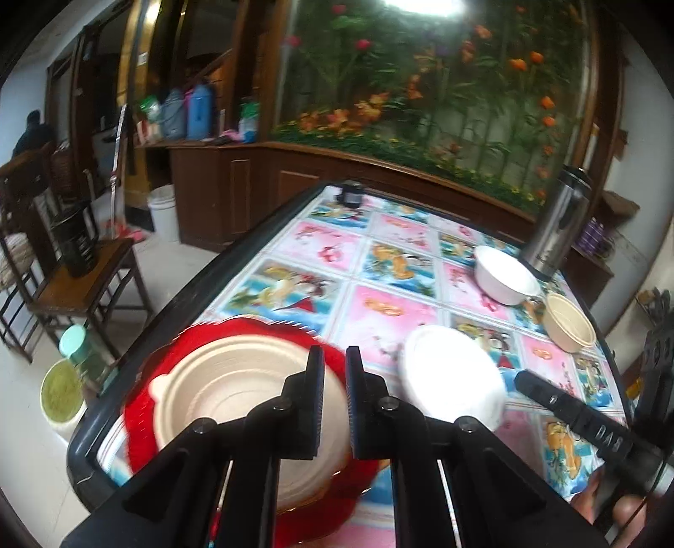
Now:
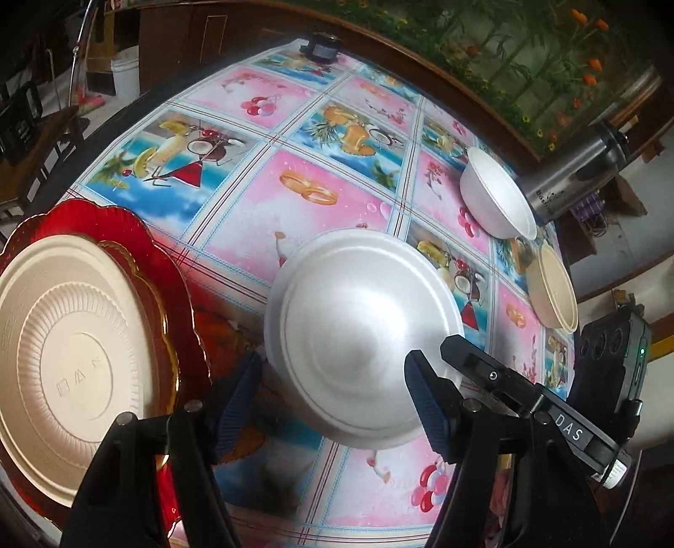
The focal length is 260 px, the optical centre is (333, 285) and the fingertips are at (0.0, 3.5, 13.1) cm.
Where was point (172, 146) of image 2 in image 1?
[284, 286]
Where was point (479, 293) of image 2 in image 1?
[508, 346]
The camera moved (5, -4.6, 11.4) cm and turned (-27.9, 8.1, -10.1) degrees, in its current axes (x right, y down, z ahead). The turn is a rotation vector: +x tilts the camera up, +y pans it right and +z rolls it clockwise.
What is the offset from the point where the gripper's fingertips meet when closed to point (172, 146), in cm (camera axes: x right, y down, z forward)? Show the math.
Same point in image 1: (284, 286)
Lens distortion: too large to triangulate
Depth by eye ≈ 17.7 cm
Right of the camera ≈ -14.6 cm
Down from the camera ≈ -12.7 cm
From the fingertips = (right, down, depth) - fingertips = (-14.6, -12.7, 17.7) - (0.0, 3.5, 13.1) = (-14.6, -16.2, 4.6) cm
Would the fingertips close on that exact spot? no
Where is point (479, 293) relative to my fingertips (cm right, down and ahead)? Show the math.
Same point in image 1: (508, 346)
Lens distortion: too large to triangulate
Depth by eye ≈ 25.1 cm
Right of the camera ≈ 15.8 cm
Down from the camera ≈ 0.9 cm
From the fingertips = (right, down, depth) - fingertips = (15.8, 0.9, 25.1) - (0.0, 3.5, 13.1) = (15.8, -2.6, 12.0) cm
Would the fingertips close on that exact spot? no
